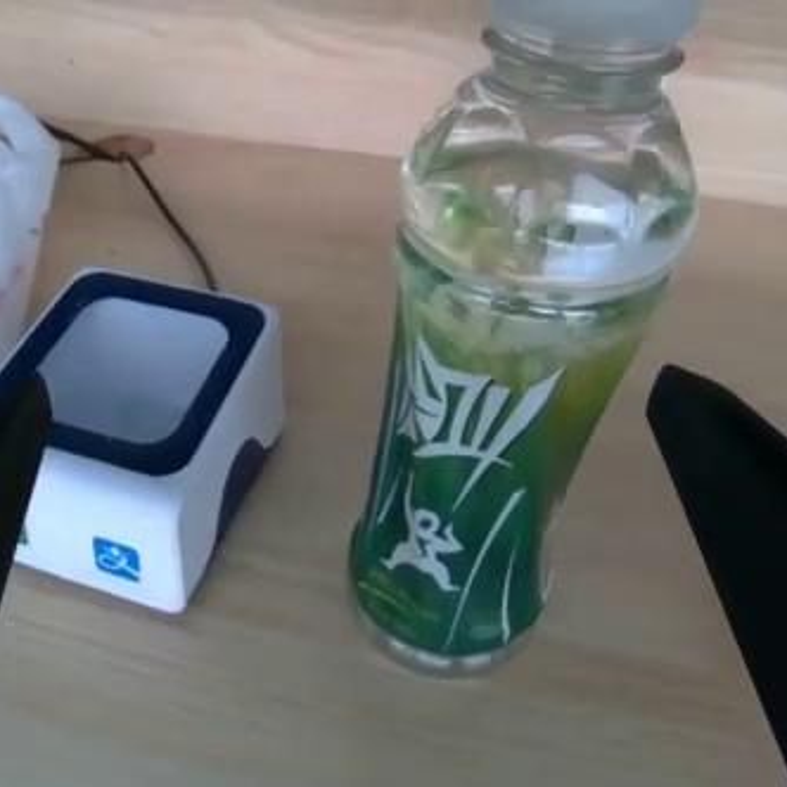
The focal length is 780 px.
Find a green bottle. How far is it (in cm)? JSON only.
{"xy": [515, 406], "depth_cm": 18.6}
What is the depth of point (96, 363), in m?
0.303
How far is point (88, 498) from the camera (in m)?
0.268
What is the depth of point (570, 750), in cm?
25.9
